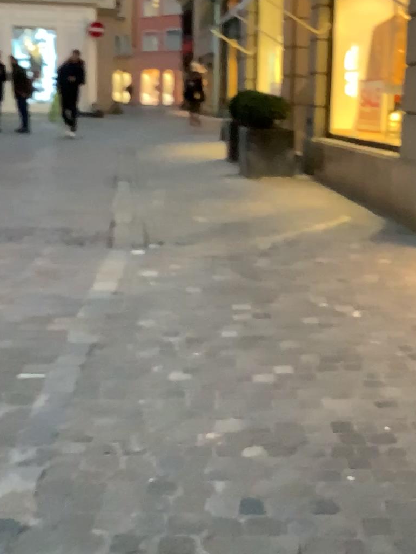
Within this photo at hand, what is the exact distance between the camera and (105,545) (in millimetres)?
2315

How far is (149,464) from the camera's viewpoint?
278 centimetres

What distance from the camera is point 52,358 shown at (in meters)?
3.73

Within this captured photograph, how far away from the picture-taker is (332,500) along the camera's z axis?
8.43ft

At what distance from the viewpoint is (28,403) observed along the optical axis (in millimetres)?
3239

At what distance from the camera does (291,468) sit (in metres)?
2.77

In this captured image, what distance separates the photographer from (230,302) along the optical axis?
467cm

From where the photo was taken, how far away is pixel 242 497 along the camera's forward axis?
2.59 m
